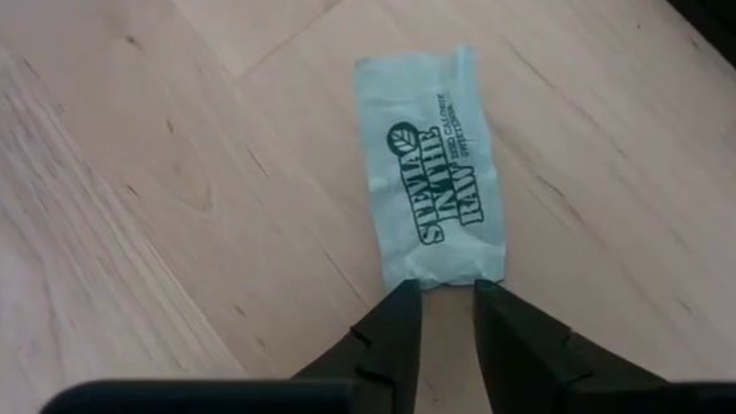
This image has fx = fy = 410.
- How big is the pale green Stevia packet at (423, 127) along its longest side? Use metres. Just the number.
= 0.062
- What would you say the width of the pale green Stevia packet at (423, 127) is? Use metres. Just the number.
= 0.032
